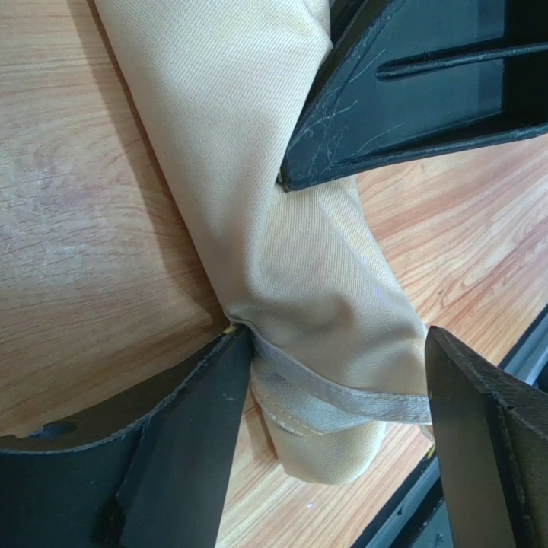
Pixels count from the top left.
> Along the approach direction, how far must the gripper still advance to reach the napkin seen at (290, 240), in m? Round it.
0.01 m
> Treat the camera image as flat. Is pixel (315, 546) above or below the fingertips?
Below
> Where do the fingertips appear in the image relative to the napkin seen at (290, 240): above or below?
Below
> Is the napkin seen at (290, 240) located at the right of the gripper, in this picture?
No
